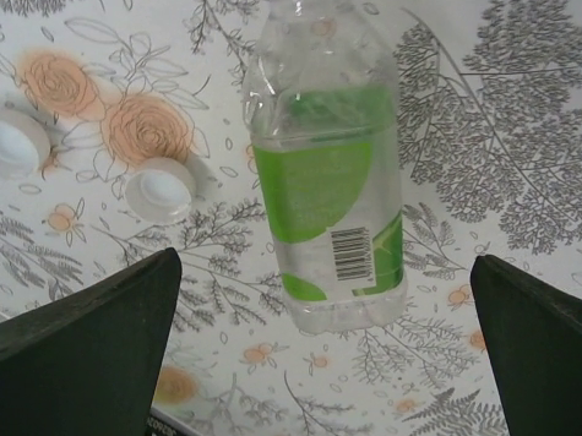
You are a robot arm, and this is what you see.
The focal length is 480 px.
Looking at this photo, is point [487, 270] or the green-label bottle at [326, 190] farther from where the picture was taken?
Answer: green-label bottle at [326, 190]
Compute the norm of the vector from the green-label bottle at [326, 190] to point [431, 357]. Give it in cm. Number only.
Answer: 18.7
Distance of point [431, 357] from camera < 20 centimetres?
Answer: No.
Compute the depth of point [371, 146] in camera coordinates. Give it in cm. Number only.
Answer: 16.5
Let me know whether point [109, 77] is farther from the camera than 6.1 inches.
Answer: Yes.
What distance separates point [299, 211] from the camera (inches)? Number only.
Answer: 7.0
